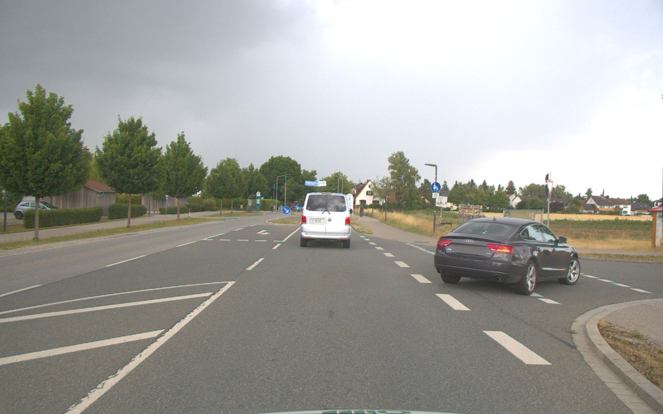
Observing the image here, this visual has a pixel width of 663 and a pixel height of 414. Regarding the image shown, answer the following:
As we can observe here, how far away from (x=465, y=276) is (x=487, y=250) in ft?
2.14

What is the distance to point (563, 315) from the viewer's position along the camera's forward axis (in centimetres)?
842

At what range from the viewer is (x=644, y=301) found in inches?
423

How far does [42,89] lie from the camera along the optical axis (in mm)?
25603

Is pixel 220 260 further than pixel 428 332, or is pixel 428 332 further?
pixel 220 260

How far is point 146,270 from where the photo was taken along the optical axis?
12515mm

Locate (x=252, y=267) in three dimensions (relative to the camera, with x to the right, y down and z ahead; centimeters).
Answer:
(-204, 148, 1350)

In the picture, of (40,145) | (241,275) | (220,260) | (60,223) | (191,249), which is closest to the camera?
(241,275)

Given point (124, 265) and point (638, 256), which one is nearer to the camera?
point (124, 265)

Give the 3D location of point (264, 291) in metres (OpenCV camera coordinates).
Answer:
(-1.28, 1.47, 9.88)

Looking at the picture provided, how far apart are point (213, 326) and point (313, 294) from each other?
2830mm

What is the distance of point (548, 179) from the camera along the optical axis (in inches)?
910

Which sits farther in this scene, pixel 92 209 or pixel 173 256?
pixel 92 209

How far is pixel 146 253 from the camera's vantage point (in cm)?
1674

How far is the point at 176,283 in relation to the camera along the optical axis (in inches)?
421

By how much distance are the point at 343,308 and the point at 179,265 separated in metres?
6.59

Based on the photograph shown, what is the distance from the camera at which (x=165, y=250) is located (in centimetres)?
1758

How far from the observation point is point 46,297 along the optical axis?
8.88 m

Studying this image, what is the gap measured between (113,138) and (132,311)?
31.5 meters

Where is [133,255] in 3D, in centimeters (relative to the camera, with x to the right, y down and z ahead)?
(-588, 142, 1609)

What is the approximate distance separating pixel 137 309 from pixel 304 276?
177 inches

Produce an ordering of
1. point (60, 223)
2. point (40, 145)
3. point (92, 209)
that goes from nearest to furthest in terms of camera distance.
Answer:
point (40, 145), point (60, 223), point (92, 209)

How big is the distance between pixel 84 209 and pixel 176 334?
41595 millimetres
